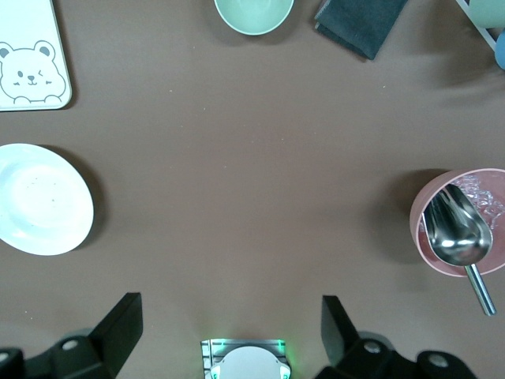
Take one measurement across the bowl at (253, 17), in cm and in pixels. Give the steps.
True size ~ 9.8 cm
Edges: (222, 17), (286, 17)
Size in pixels = 286 - 222 = 64 px
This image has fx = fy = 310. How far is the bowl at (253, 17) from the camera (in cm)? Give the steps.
Distance = focal length * true size / size in pixels = 310 * 9.8 / 64 = 47.5 cm
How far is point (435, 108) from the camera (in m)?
0.536
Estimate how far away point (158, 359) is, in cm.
73.3
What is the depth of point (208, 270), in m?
0.650
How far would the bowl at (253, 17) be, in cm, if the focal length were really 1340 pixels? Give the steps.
Distance = focal length * true size / size in pixels = 1340 * 9.8 / 64 = 205.2 cm
